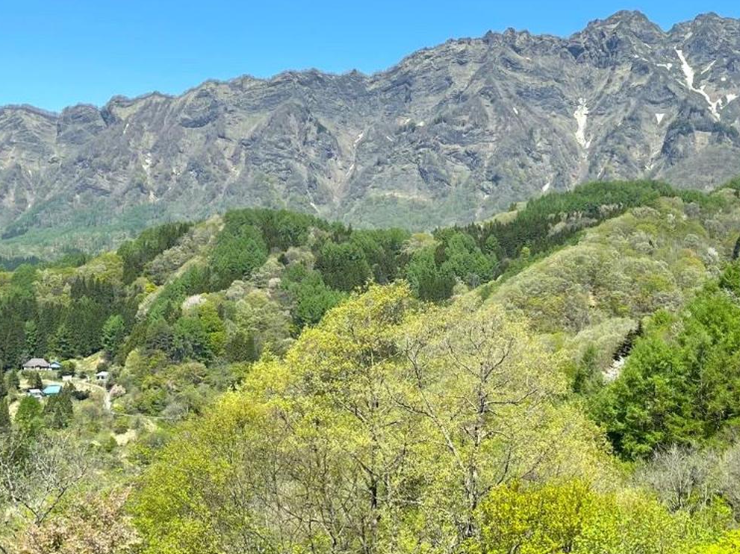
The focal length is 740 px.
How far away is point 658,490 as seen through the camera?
4545 centimetres

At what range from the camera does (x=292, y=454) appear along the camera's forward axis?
36.9 metres

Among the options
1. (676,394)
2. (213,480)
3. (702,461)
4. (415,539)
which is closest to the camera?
(415,539)

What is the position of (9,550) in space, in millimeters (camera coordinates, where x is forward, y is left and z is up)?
(25804, 12570, -9604)

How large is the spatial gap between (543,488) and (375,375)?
9.51m

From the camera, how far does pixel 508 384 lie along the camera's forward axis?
3785 cm

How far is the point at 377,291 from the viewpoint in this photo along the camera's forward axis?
132 ft

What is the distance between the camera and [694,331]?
63.0 meters

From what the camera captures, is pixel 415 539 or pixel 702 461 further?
pixel 702 461

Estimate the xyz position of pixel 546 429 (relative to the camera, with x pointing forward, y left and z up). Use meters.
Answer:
(37.06, -8.91, -7.79)

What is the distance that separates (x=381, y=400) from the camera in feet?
118

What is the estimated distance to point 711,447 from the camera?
172ft

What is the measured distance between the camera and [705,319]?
68494 mm

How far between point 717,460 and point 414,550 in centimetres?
2879

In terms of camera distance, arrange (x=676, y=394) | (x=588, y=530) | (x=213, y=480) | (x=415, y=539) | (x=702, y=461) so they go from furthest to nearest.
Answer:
1. (x=676, y=394)
2. (x=702, y=461)
3. (x=213, y=480)
4. (x=415, y=539)
5. (x=588, y=530)

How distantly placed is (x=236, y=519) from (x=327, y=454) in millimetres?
5179

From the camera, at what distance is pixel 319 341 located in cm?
4047

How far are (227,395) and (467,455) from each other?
16605mm

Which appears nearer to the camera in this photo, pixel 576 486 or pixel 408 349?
pixel 576 486

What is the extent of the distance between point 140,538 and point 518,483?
17.0 m

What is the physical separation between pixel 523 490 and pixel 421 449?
16.3ft

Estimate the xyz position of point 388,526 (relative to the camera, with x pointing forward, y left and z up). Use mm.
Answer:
(32504, -839, -11118)

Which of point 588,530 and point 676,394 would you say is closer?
point 588,530
